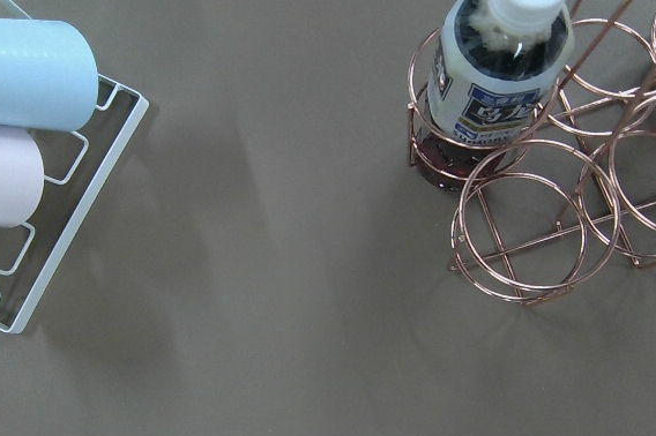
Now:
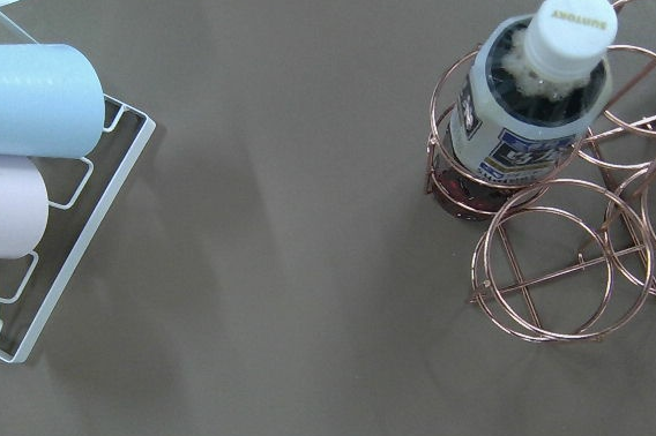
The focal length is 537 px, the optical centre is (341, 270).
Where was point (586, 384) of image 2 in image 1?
[564, 347]
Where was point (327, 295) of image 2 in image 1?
[315, 265]
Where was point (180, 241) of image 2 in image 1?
[173, 215]
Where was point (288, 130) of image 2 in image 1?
[276, 107]
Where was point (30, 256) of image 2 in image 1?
[27, 229]
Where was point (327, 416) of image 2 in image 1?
[315, 381]
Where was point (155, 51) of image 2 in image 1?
[148, 33]
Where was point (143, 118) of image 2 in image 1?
[137, 97]
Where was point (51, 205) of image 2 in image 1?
[47, 180]
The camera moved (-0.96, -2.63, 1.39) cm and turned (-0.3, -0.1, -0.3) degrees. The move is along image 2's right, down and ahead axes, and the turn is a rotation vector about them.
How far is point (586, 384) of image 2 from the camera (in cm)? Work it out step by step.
Match in image 1: (564, 347)
Lens distortion: small
With the camera's turn undone = (564, 347) rotated by (0.3, 0.1, 0.3) degrees = (565, 345)
Shift in y = 345 - 384 = -39 px
Pixels from centre = 345 - 270 = 75 px
Depth = (focal length × move down - pixels from centre × move ahead) / shift = (537 × (-2.63) - 75 × 1.39) / (-39) = (-1412.31 - 104.25) / (-39) = -1516.56 / (-39) = 38.9 cm
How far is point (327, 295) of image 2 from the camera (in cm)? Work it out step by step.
Match in image 1: (315, 265)
Lens distortion: small
With the camera's turn undone = (315, 265) rotated by (0.3, 0.1, 0.3) degrees = (316, 262)
Shift in y = 262 - 295 = -33 px
Pixels from centre = 262 - 270 = -8 px
Depth = (focal length × move down - pixels from centre × move ahead) / shift = (537 × (-2.63) - (-8) × 1.39) / (-33) = (-1412.31 - (-11.12)) / (-33) = -1401.19 / (-33) = 42.5 cm
